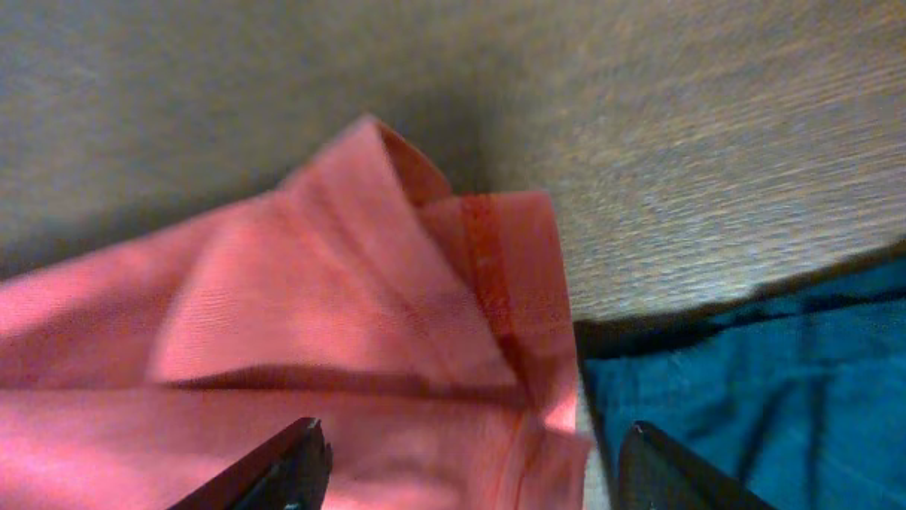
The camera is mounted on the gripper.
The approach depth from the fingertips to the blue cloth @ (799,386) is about 2.4 cm.
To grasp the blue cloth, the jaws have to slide right.
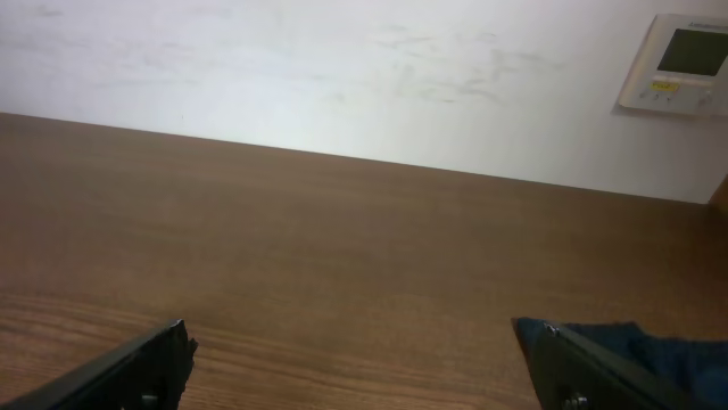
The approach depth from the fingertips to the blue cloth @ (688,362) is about 14.2 cm.
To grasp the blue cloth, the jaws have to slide right.
